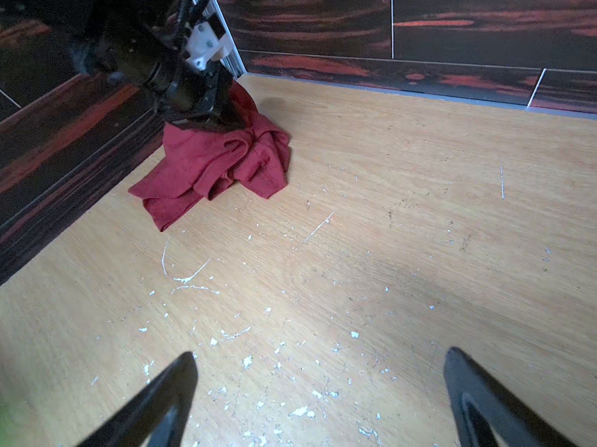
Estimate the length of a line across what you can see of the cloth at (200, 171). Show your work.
Real size ≈ 26.2 cm
Endpoints: (144, 207), (275, 125)
Size in the image = √((275 - 144)² + (207 - 125)²) = 155 px
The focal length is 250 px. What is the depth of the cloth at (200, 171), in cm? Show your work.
Depth = focal length · real size / size in the image = 250 · 26.2 / 155 = 42.3 cm
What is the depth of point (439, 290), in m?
0.264
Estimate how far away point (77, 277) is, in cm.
39.1
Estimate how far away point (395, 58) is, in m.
0.451
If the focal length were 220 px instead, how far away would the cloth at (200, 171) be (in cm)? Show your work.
Depth = focal length · real size / size in the image = 220 · 26.2 / 155 = 37.2 cm
